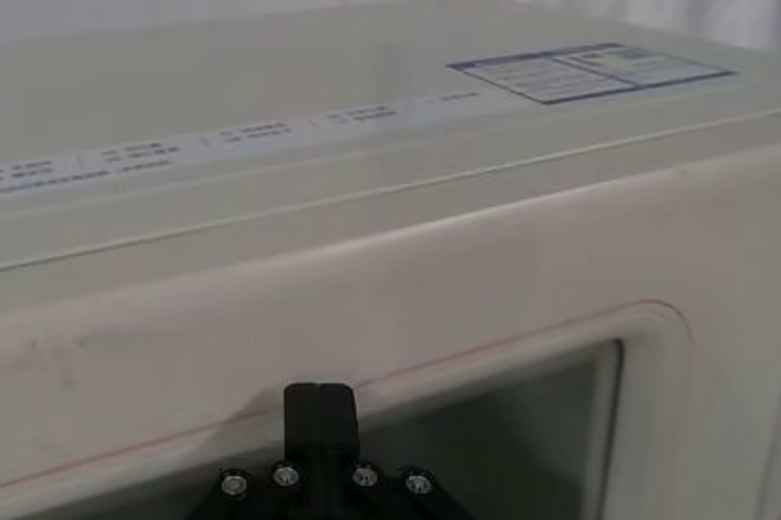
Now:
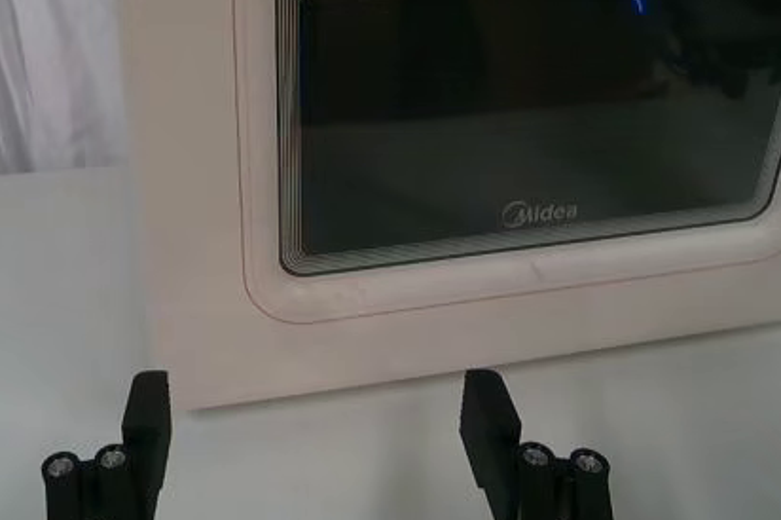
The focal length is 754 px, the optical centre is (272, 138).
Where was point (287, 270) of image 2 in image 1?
out of view
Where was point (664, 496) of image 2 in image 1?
out of view
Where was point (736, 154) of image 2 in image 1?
out of view
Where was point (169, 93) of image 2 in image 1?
out of view
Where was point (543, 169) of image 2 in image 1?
out of view
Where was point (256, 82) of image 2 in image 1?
out of view
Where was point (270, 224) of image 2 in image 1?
out of view
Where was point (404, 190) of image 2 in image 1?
out of view
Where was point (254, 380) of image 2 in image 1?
out of view
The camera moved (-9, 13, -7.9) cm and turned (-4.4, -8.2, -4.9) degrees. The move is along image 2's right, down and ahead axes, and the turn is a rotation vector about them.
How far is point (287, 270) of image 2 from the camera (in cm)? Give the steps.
Match in image 1: out of view, so can't triangulate
Estimated depth ~ 30.6 cm
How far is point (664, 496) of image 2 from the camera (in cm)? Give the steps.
Match in image 1: out of view, so can't triangulate
Estimated depth ~ 29.5 cm
